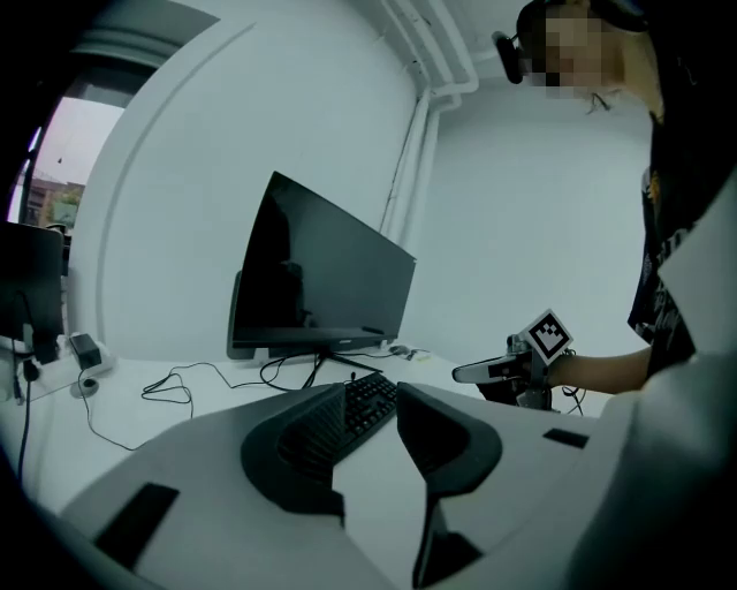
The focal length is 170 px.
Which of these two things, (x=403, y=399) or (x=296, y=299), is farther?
(x=296, y=299)

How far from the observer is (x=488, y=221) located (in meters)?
0.91

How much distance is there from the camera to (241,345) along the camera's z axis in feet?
0.98

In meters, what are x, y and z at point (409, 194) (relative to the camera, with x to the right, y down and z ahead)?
(0.245, -0.666, 1.024)

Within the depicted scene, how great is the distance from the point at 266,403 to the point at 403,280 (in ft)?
2.19

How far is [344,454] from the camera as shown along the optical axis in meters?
0.23

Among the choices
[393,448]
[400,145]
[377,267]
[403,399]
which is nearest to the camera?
[403,399]

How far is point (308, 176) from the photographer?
21.02 inches

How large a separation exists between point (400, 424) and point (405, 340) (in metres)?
1.12

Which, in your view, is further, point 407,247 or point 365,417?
point 407,247

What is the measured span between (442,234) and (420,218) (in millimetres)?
187

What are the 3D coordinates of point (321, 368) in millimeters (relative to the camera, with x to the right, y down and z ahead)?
(-159, 229, 524)

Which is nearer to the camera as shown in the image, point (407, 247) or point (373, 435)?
point (373, 435)

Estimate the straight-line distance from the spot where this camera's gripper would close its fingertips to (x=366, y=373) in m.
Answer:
0.51

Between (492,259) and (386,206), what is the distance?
27.11 inches

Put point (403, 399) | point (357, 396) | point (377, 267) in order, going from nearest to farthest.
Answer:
1. point (403, 399)
2. point (357, 396)
3. point (377, 267)

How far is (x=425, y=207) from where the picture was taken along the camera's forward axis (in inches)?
45.64

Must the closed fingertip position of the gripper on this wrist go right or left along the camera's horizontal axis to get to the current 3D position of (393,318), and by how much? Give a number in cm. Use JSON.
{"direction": "right", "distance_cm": 8.1}

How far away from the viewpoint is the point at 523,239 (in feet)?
2.61

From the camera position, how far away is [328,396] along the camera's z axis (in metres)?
0.09

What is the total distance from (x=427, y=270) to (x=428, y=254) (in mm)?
112

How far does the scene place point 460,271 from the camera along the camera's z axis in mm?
1008

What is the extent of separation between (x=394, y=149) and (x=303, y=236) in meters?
0.94

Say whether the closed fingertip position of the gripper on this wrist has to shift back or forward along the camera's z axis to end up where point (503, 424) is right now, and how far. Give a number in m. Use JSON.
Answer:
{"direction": "back", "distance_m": 0.062}

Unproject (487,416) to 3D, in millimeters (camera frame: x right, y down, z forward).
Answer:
(49, 50, 57)

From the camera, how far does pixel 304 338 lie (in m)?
0.41

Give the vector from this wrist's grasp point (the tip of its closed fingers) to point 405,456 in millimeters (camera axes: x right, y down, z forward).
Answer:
(57, 252, 150)
